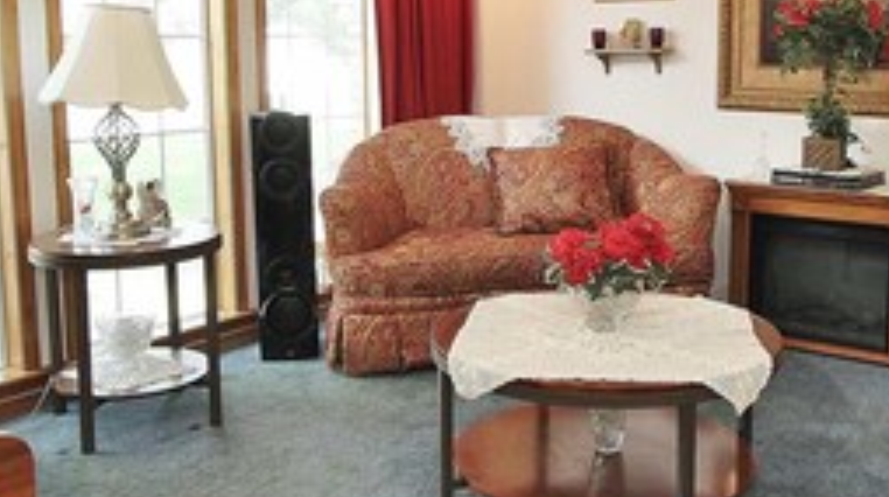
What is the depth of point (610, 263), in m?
2.795
